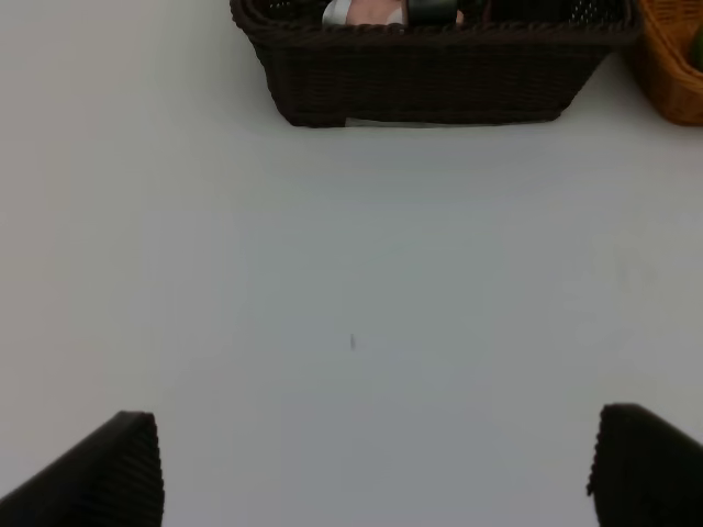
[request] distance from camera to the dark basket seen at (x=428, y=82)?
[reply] 51.7 centimetres
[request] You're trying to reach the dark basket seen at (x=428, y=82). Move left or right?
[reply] right
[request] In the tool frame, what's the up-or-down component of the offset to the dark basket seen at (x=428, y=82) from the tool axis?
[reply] up: 0.3 centimetres
